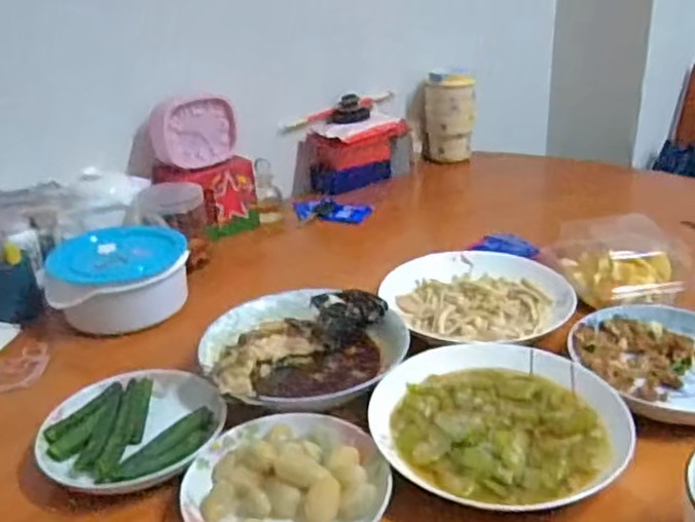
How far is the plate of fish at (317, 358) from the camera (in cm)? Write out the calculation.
Opposite edges: (197, 350), (408, 350)
Actual span ~ 20.7 cm
Span in pixels = 408 - 197 = 211 px
Focal length ~ 710 px
Depth = focal length * actual span / span in pixels = 710 * 20.7 / 211 = 69.7 cm
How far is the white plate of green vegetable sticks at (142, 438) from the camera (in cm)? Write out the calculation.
Opposite edges: (38, 466), (223, 397)
Actual span ~ 17.0 cm
Span in pixels = sqrt((223 - 38)**2 + (466 - 397)**2) = 197 px
Depth = focal length * actual span / span in pixels = 710 * 17.0 / 197 = 61.3 cm
